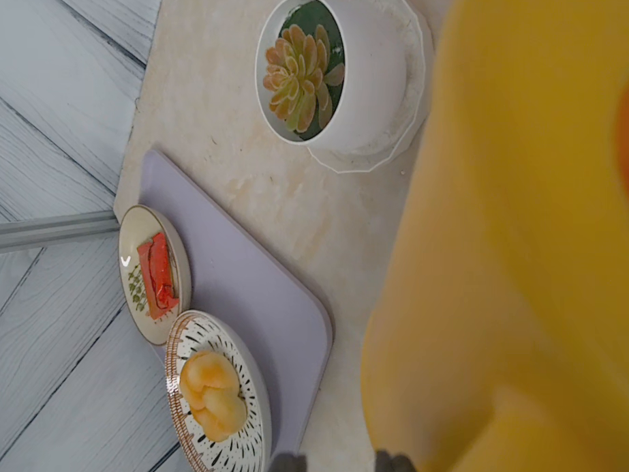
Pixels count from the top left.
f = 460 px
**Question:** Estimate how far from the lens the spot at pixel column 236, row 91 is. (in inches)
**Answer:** Roughly 17.6 in.

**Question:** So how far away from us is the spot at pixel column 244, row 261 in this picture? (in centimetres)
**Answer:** About 47.1 cm from the camera.

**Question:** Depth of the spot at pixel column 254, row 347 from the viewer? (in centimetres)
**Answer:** Somewhere near 48.0 cm.

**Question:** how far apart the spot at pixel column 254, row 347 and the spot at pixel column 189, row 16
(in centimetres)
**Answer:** The distance is about 33.6 cm.

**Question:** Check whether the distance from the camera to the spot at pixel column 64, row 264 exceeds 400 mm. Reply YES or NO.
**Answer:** YES

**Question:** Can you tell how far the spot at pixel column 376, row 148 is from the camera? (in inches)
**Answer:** The camera is 12.5 in from the spot at pixel column 376, row 148.

